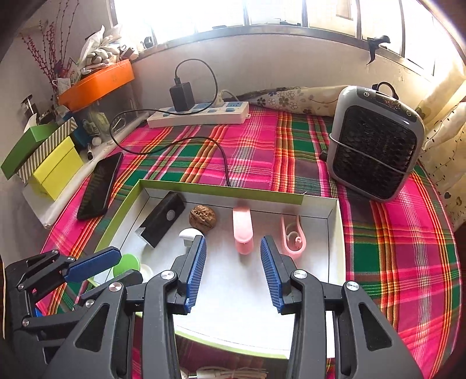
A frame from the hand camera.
toward the pink clip, the camera-relative depth direction for the black phone: closer
compared to the black torch, the pink clip is more to the right in this shot.
the depth move for the black phone to reach the green dome, relative to the camera, is closer
If the black torch were picked up and set down at the grey fan heater, it would have traveled across the image to the right.
The depth of the walnut relative to the black phone, from the camera's perspective: closer.
